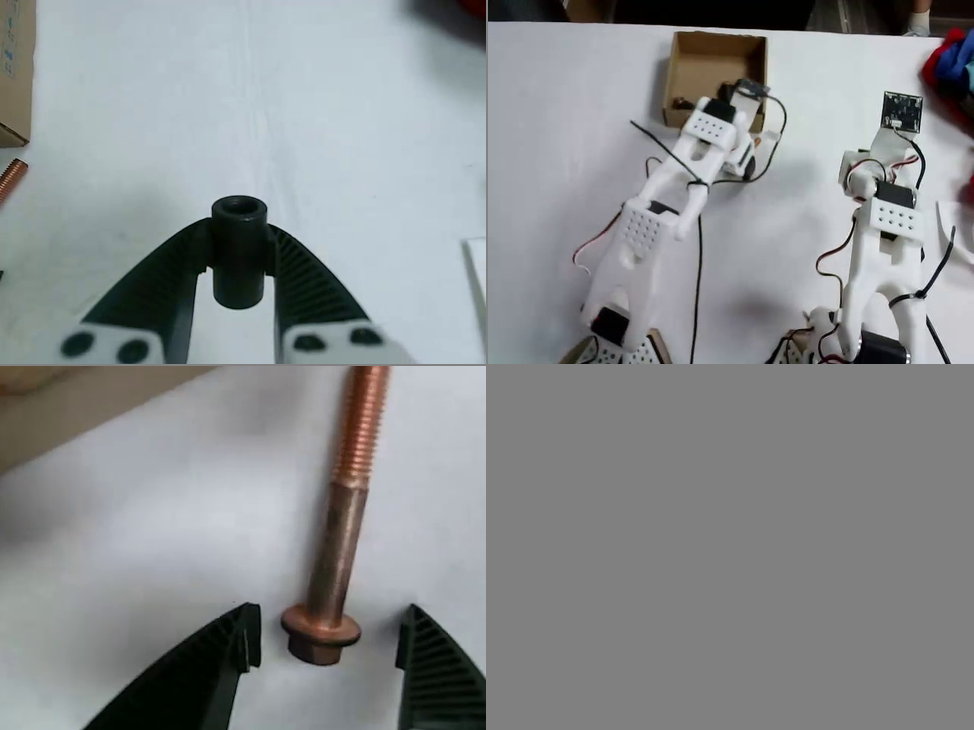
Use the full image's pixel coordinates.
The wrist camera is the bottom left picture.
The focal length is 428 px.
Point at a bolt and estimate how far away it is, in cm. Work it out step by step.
Pixel: (349, 510)
Edge pixels: (317, 665), (349, 370)
Apparent span = sqrt((349 - 317)^2 + (665 - 370)^2) = 297 px
Physical span: about 8.5 cm
Depth = focal length * physical span / apparent span = 428 * 8.5 / 297 = 12.2 cm
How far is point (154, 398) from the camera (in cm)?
12.0
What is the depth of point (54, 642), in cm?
13.9
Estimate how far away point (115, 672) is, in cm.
14.2
